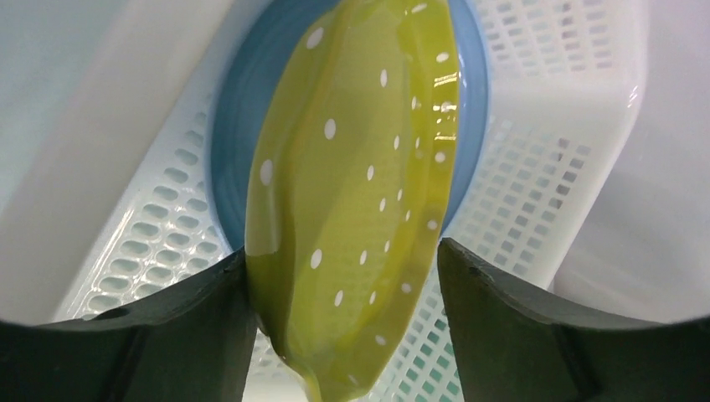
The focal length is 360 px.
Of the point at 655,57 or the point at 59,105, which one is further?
the point at 655,57

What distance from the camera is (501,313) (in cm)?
8.6

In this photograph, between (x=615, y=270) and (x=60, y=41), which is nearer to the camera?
(x=60, y=41)

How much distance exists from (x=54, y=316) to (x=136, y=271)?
0.109ft

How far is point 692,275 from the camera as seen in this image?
1.395 ft

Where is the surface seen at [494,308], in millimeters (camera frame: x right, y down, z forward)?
(34, 27, 90)

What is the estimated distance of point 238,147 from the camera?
6.52 inches

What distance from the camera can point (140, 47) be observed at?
6.3 cm

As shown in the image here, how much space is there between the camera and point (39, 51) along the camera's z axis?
128 millimetres

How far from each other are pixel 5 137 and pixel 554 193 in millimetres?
293

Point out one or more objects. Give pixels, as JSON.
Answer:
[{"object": "plate", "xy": [360, 184]}]

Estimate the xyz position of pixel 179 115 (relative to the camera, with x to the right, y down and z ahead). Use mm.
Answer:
(-77, -37, 156)

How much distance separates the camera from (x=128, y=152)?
6.8 cm

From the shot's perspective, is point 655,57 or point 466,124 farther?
point 655,57

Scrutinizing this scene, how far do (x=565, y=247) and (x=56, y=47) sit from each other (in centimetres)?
28.9

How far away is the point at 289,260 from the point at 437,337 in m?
0.19

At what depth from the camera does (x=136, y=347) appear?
0.06m

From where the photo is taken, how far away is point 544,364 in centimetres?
6.6
